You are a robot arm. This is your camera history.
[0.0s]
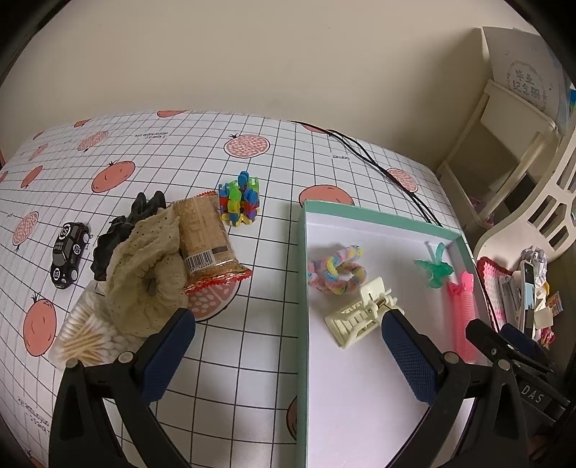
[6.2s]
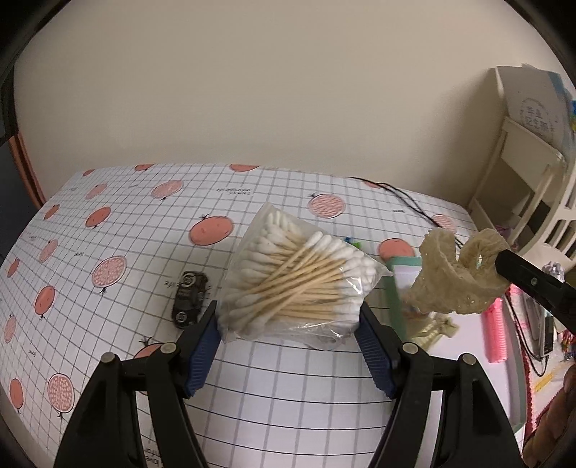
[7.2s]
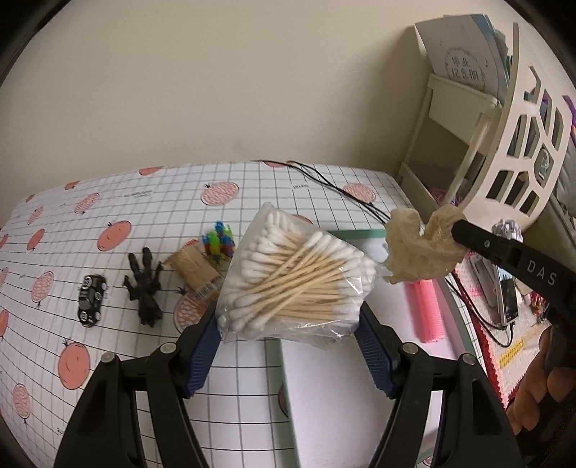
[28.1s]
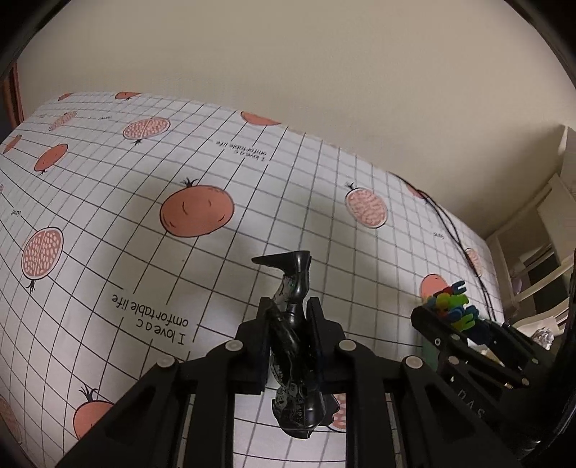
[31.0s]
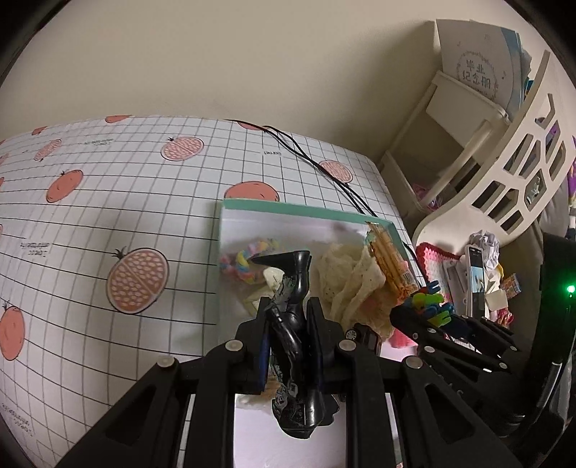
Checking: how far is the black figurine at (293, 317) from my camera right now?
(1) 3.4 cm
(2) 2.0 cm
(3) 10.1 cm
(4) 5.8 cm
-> (3)
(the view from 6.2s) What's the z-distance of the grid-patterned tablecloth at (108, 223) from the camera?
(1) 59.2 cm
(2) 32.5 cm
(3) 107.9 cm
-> (2)
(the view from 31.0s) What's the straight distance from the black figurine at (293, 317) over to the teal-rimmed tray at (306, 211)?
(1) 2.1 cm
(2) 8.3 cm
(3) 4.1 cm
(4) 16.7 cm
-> (4)
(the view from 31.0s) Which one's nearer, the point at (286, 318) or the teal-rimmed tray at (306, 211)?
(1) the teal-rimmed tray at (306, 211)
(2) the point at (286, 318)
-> (2)
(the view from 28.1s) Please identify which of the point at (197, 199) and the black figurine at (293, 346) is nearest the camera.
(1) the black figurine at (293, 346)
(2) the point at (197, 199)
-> (1)
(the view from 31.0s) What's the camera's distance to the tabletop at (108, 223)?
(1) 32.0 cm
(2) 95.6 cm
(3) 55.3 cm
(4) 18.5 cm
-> (4)
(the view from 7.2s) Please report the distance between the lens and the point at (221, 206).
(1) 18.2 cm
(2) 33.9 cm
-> (2)
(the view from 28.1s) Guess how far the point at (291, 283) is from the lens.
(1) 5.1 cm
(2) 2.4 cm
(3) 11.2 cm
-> (3)
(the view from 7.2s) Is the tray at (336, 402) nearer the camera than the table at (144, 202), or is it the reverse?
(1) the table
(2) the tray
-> (2)
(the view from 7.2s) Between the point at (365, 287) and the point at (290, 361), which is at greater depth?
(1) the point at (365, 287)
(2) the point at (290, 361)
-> (2)
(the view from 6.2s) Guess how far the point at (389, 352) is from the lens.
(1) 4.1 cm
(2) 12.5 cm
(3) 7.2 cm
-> (3)
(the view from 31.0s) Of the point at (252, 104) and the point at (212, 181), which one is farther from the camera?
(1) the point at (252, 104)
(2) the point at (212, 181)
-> (1)
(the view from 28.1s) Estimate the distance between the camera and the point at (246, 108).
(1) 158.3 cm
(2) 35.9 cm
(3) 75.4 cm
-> (2)
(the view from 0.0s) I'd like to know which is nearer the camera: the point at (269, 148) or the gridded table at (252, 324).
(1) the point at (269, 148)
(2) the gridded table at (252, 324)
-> (2)
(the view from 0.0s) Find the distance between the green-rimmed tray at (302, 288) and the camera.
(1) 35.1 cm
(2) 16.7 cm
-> (2)
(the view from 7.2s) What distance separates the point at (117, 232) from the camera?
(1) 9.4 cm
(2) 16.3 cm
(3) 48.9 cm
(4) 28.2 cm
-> (4)
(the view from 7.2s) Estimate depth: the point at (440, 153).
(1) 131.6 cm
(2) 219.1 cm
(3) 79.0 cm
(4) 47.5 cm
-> (4)
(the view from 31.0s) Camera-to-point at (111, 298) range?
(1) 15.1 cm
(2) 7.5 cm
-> (1)
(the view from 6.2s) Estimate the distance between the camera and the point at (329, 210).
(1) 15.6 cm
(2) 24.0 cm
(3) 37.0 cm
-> (3)
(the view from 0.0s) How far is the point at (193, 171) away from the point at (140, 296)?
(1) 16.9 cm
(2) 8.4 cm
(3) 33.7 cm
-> (1)
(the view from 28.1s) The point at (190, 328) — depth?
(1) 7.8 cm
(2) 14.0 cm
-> (2)
